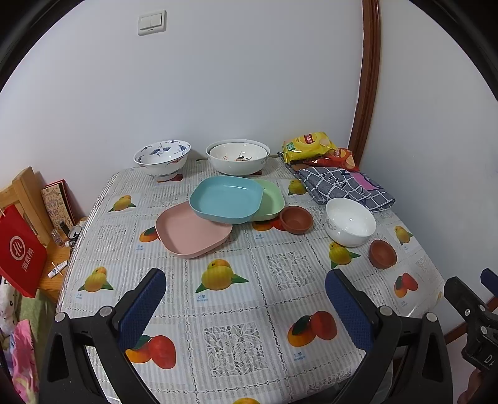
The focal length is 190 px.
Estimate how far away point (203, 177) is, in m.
0.55
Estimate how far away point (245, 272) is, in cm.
32.3
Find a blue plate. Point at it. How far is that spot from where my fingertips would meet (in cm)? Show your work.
Where the fingertips would meet: at (246, 266), depth ~ 13.1 cm
Blue plate: at (222, 198), depth ~ 41.5 cm
Ahead = object depth - fingertip depth = 41.5 - 13.1 = 28.4 cm
Right of the fingertips ~ -5.3 cm
Down from the fingertips ~ -7.4 cm
Distance = sqrt(ahead**2 + right**2 + down**2) = sqrt(28.4**2 + (-5.3)**2 + (-7.4)**2) = 29.8 cm
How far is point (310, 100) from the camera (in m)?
0.60
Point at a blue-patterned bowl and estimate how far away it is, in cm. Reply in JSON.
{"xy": [171, 150], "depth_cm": 58.3}
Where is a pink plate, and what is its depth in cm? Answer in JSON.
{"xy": [185, 235], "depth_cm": 37.5}
